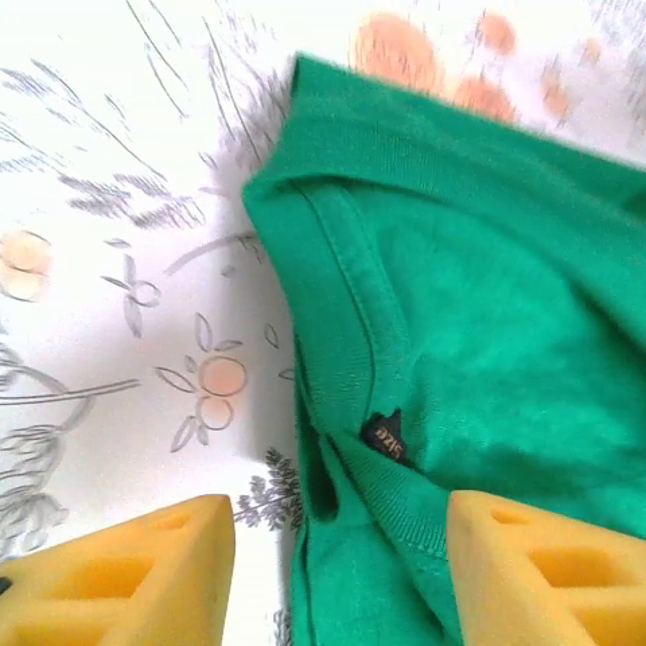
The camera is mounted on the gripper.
> how far to the small dark label from the fingertips
Report lengths in meters. Roughly is fine.
0.04 meters
